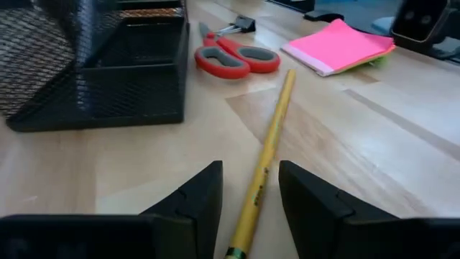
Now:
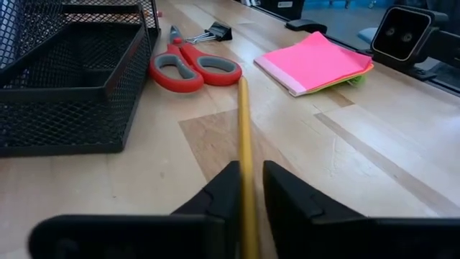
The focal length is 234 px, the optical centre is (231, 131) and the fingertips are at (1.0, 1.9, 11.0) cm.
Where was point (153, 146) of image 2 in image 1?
[208, 118]
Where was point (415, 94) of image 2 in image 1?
[435, 72]
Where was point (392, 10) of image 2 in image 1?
out of view
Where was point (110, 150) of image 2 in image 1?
[174, 119]
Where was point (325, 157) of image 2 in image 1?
[359, 123]
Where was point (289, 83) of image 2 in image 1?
[316, 65]
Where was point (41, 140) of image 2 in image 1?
[119, 112]
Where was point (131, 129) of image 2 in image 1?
[185, 106]
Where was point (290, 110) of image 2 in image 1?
[319, 87]
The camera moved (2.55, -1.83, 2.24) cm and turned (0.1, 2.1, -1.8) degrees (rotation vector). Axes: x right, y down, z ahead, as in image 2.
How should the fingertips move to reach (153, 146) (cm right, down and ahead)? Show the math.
Match in image 1: (208, 118)
Lens distortion: small
With the camera's turn undone = (208, 118) rotated by (-0.1, -2.1, 1.8) degrees = (200, 118)
Parallax in x = 200 - 153 = 47 px
Pixels from centre = 200 - 231 = -31 px
Depth = (focal length * move right - pixels from centre * move ahead) / parallax = (234 * 2.55 - (-31) * 2.24) / 47 = (596.7 - (-69.44)) / 47 = 666.14 / 47 = 14.2 cm
Right of the camera = (x - centre x) * depth / focal length = (153 - 231) * 14.2 / 234 = -4.7 cm
Down from the camera = (y - centre y) * depth / focal length = (146 - 131) * 14.2 / 234 = 0.9 cm
From the fingertips = (right, down, depth) - fingertips = (-4.7, 0.9, 14.2) - (1.0, 1.9, 11.0) = (-5.7, -1.0, 3.2) cm
Between the fingers? no
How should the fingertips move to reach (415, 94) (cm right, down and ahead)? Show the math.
Match in image 1: (435, 72)
Lens distortion: small
With the camera's turn undone = (435, 72) rotated by (-0.1, -2.1, 1.8) degrees = (422, 80)
Parallax in y = 80 - 94 = -14 px
Pixels from centre = 80 - 131 = -51 px
Depth = (focal length * move down - pixels from centre * move ahead) / parallax = (234 * (-1.83) - (-51) * 2.24) / (-14) = (-428.22 - (-114.24)) / (-14) = -313.98 / (-14) = 22.4 cm
Right of the camera: about 17.9 cm
Down from the camera: about -3.6 cm
From the fingertips = (right, down, depth) - fingertips = (17.9, -3.6, 22.4) - (1.0, 1.9, 11.0) = (16.9, -5.5, 11.4) cm
Between the fingers? no
